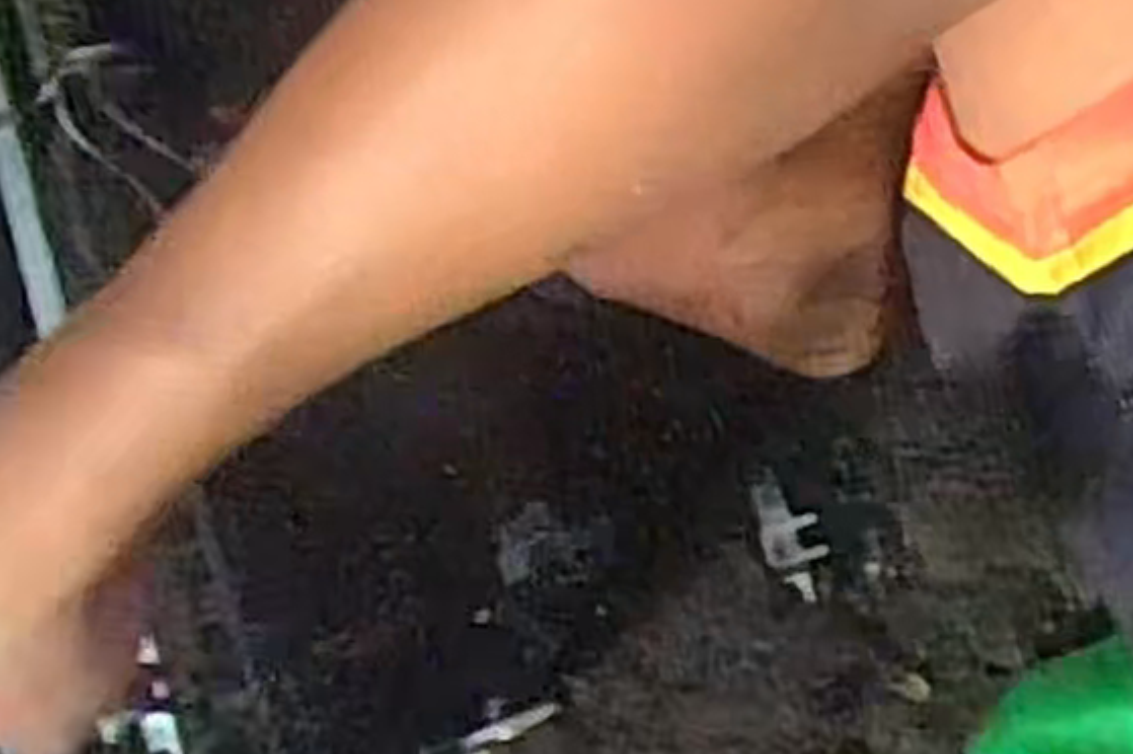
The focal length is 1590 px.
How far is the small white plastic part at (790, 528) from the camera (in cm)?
66.4
